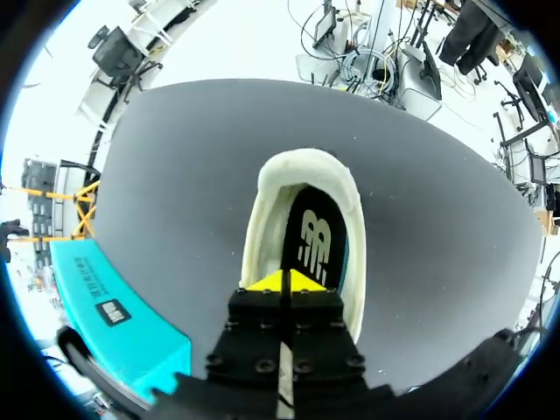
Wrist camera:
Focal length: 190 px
**Question:** From the camera, how far is point [327, 93]? Report lengths in meters. A rough figure will do.
**Answer:** That's 0.20 metres.

**Question:** Estimate the distance between the camera and point [290, 220]. Report lengths in meters. A rough figure will do.
**Answer:** Estimated at 0.13 metres.

**Question:** Which has the lower depth value, point [314, 114] or point [379, 88]?
**Answer:** The closer one is point [314, 114].

**Question:** Ranking point [224, 217] and point [259, 318] by distance from the camera, which comes out farther?
**Answer:** Farther: point [224, 217]

**Question:** Tell me the distance from the viewpoint to point [151, 255]. Report lengths in meters. A rough figure will do.
**Answer:** Roughly 0.23 metres from the viewpoint.

**Question:** distance from point [327, 93] to point [151, 255]? Report lengths in meters. A rough figure will do.
**Answer:** ~0.35 metres

